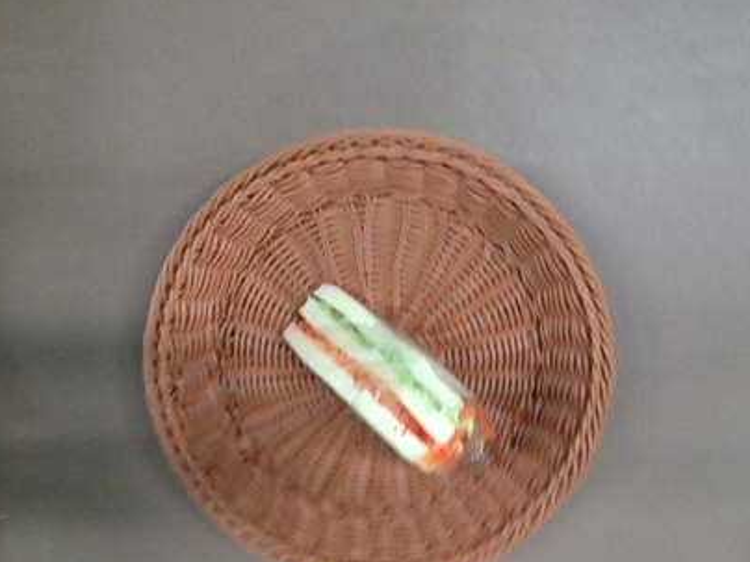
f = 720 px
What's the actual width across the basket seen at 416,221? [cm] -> About 29.4 cm.
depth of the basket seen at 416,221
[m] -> The camera is 0.470 m from the basket seen at 416,221.
